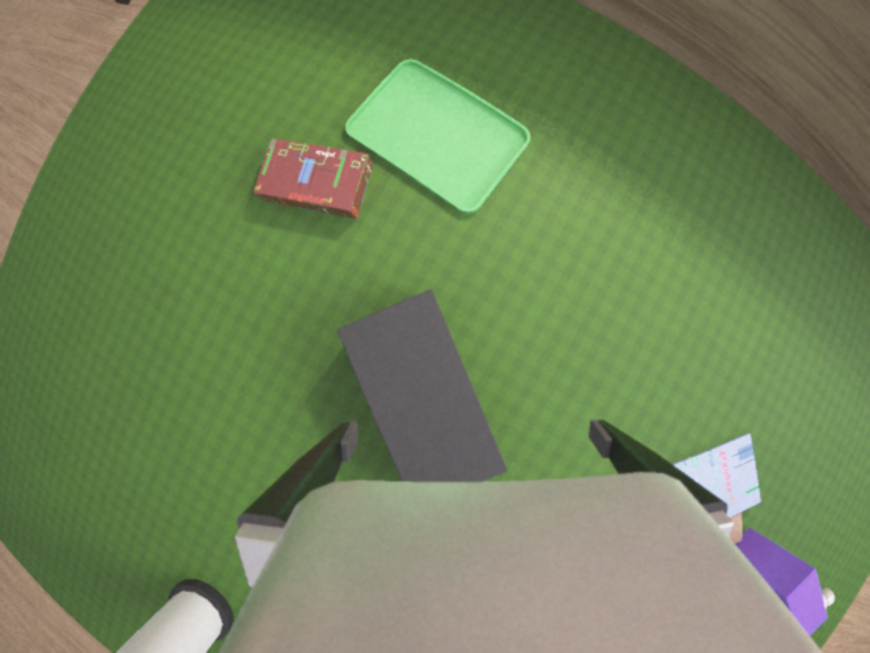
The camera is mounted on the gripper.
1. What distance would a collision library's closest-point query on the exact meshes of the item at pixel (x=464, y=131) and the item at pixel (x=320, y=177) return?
around 1.1 cm
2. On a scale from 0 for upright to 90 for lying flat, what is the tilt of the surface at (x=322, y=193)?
around 90°
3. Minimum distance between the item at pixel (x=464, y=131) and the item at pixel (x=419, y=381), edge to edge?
around 9.0 cm
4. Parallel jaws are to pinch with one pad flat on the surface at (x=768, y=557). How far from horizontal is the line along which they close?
around 0°
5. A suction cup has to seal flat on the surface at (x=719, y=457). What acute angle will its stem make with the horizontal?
around 79°
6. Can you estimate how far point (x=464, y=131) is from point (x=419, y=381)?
around 26.7 cm
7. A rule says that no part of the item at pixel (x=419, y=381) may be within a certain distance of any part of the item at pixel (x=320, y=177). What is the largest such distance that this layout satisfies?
around 10.4 cm
